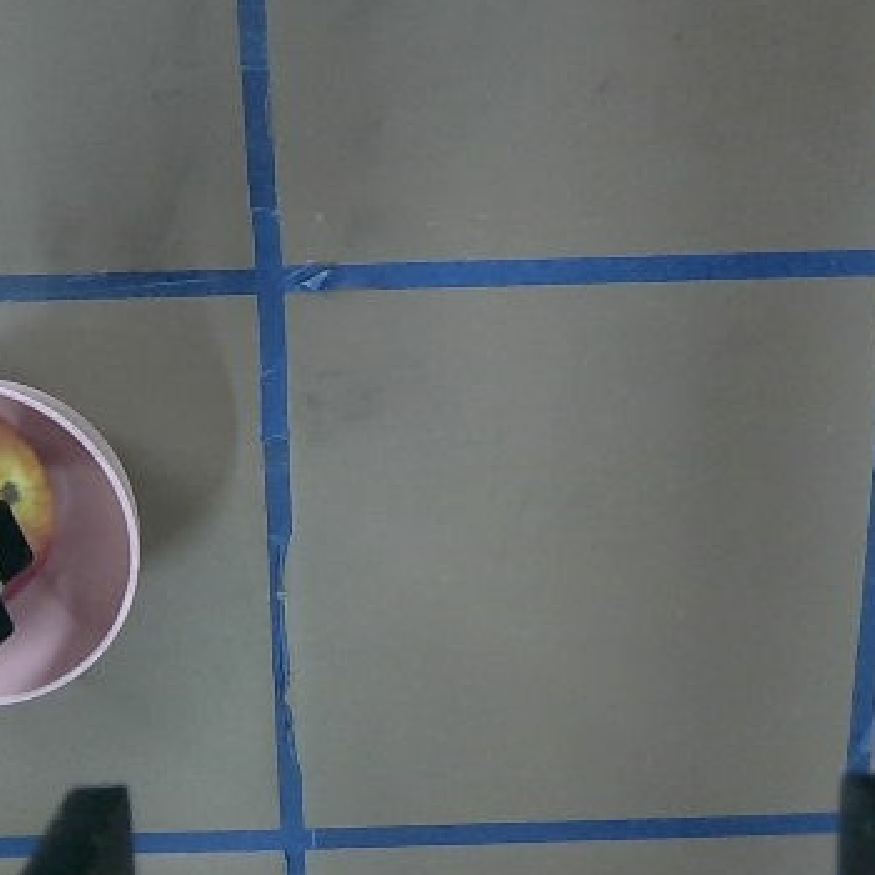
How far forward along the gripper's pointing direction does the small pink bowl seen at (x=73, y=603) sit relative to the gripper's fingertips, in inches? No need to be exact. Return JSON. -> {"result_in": 10}
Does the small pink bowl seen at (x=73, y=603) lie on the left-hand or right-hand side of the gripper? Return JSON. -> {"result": "left"}
